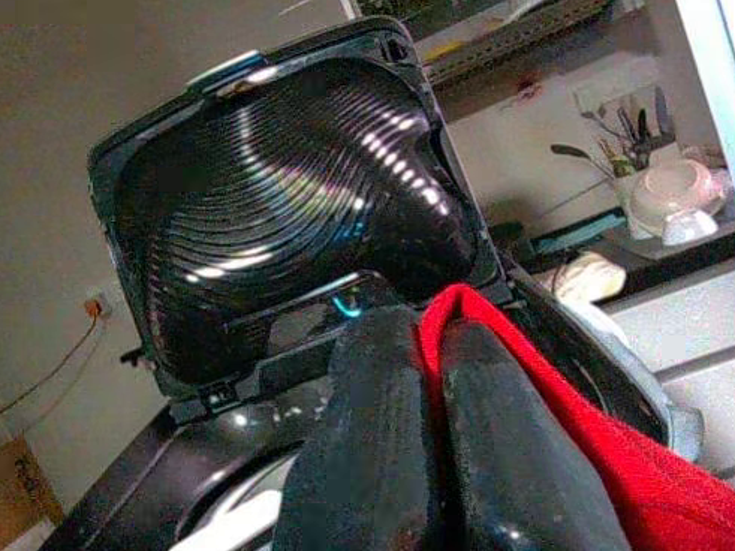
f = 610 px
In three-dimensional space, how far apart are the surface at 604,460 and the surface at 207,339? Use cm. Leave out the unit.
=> 75.9
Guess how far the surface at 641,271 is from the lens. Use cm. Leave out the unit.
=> 77.2
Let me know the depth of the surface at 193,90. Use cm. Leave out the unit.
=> 71.8
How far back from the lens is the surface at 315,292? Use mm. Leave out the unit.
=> 755
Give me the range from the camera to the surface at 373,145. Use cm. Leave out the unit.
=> 73.5
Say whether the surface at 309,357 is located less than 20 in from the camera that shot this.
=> Nope
